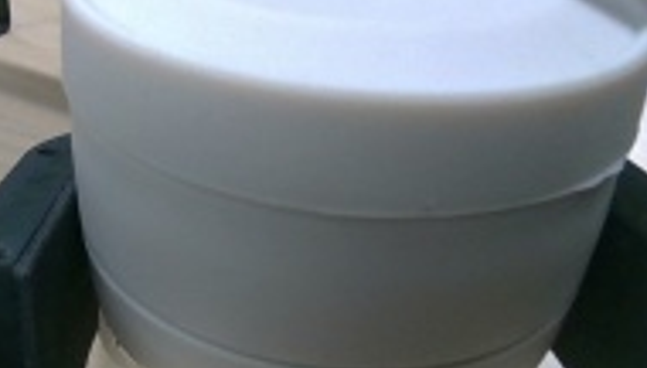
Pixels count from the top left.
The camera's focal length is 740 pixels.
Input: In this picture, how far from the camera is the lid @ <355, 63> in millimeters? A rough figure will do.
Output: 56
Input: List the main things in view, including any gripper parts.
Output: White round container with lid, two dark gripper fingers
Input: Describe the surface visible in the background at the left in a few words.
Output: Light tan, wood-like surface
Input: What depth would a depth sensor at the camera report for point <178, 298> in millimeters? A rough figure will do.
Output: 65
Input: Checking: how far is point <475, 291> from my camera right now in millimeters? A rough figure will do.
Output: 64
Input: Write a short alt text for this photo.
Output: Close-up of a white lidded container between dark gripper fingers
